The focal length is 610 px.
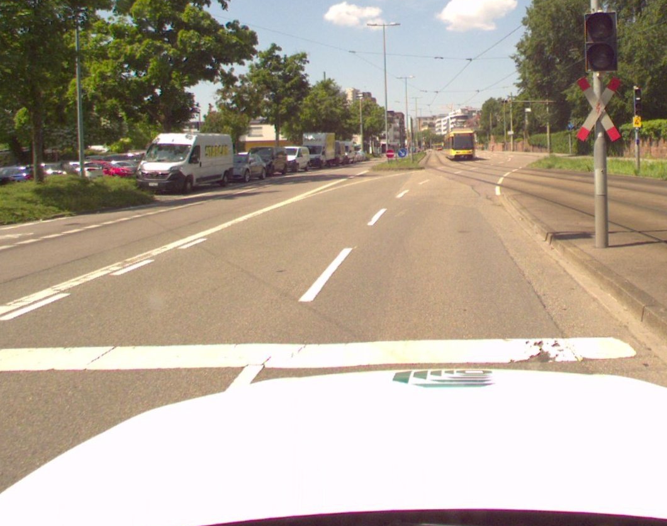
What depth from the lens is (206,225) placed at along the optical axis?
1333cm

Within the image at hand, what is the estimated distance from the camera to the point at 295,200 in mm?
18673

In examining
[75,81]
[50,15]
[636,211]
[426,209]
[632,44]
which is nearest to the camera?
[636,211]

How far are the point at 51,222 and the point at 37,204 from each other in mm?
1683

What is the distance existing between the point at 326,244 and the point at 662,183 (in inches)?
525

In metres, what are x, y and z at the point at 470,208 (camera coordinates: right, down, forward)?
(3.25, -1.22, 14.06)

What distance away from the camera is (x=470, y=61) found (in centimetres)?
2727

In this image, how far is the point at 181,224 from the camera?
13929mm

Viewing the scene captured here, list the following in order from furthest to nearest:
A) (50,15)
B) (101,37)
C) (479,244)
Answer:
(101,37) > (50,15) > (479,244)

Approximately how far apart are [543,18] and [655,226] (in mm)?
41489

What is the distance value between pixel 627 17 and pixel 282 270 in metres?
51.3

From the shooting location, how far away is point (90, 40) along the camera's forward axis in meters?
27.0

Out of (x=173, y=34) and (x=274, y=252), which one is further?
(x=173, y=34)

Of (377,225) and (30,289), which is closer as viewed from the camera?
(30,289)

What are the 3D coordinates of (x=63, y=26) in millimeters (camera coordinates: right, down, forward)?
(-8615, -7661, 20428)

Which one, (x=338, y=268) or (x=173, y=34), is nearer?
(x=338, y=268)

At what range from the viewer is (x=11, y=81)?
18.7 m

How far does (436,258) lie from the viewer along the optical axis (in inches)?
321

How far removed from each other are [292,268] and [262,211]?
7855 mm

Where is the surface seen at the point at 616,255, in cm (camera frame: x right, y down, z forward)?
(342, -6, 703)

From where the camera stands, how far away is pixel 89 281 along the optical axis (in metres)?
8.02

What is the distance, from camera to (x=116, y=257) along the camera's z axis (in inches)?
383

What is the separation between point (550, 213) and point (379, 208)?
4770mm
